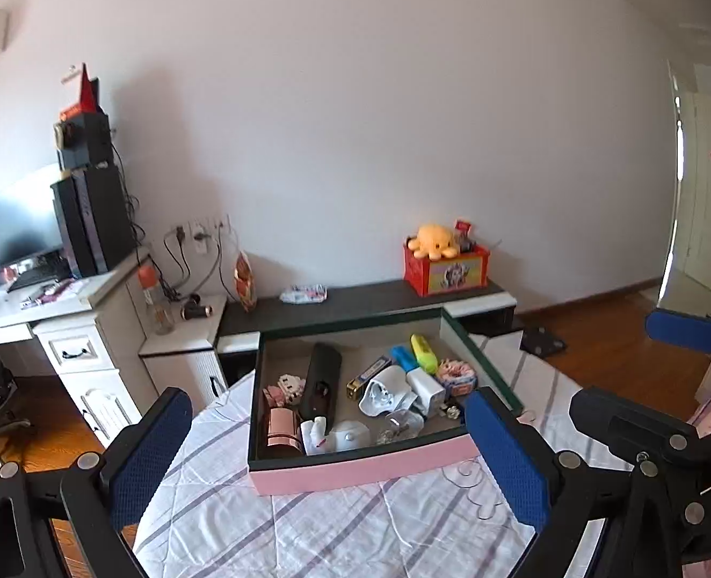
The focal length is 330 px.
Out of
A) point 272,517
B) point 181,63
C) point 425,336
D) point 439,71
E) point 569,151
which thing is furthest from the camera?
point 569,151

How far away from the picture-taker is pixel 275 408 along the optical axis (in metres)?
0.336

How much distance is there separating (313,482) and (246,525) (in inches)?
3.17

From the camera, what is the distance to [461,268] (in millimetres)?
1333

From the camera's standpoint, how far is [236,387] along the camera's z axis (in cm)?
43.6

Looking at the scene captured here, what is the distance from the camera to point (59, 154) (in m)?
0.728

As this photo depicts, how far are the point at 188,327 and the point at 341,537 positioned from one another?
3.569 ft

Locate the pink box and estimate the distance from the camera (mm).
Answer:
(361, 470), 280 mm

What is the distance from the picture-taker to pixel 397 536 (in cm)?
23.5

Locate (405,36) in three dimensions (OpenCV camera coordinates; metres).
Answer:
(0.241, -1.083, 1.113)

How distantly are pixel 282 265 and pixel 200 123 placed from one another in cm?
69.7

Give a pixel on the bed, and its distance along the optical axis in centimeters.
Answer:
(323, 548), 22.6 centimeters

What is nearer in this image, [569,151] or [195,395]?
[195,395]

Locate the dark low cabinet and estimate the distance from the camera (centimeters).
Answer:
(361, 298), 135.6 centimeters

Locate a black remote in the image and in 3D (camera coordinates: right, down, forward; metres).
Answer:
[320,384], at (-0.042, 0.119, 0.400)

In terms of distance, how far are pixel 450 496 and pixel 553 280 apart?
1.894 meters

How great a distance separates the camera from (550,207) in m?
1.574

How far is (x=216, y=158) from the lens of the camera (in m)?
1.158

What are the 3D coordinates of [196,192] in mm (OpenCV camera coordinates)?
(-634, -397, 1188)

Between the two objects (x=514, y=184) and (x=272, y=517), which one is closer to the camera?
(x=272, y=517)

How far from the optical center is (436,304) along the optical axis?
1.280 metres
